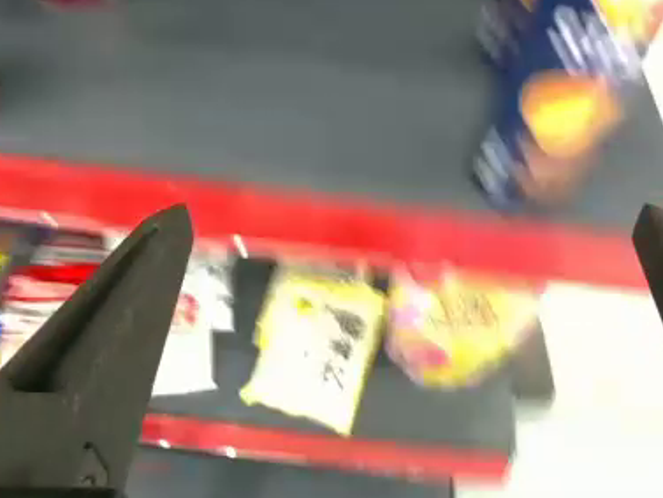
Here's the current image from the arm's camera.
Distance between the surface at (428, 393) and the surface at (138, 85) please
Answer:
19.9 in
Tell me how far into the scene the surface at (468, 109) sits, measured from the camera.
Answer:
15.9 in
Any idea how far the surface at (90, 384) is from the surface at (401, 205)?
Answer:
10.7 in
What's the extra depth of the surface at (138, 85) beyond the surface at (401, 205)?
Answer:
2.6 in
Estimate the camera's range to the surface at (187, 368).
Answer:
28.0 in
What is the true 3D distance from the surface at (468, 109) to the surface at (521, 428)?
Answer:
38.6 in
